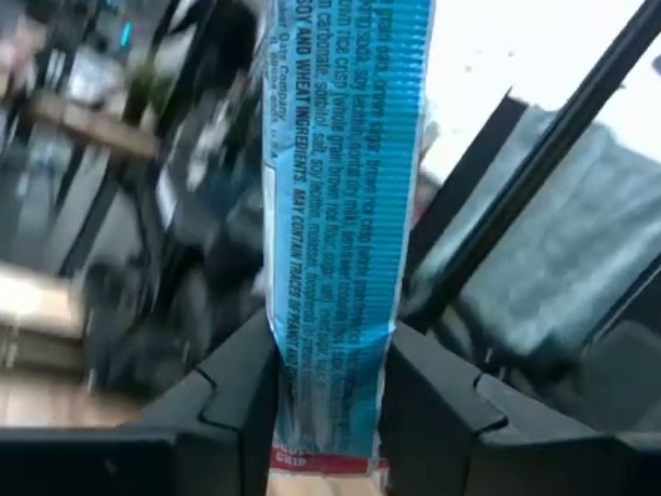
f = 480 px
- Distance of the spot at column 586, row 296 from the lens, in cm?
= 252.5
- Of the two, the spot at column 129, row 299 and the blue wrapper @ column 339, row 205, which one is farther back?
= spot at column 129, row 299
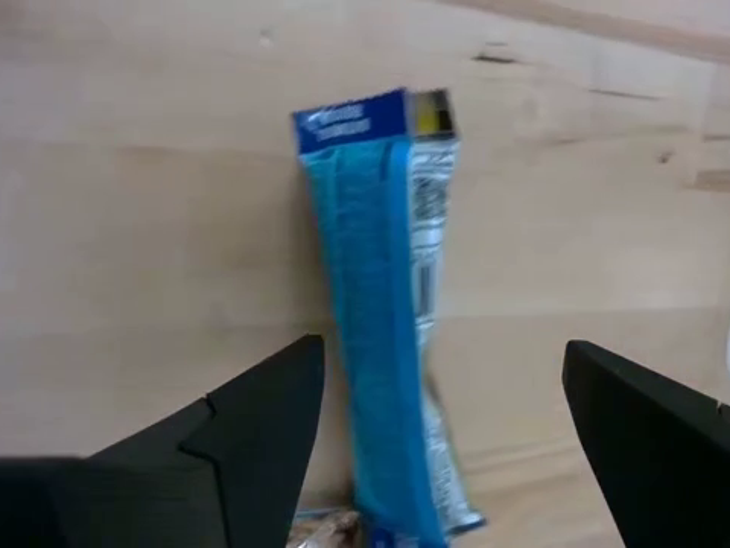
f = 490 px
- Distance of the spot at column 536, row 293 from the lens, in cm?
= 16.8
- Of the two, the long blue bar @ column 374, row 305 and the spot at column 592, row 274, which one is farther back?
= spot at column 592, row 274
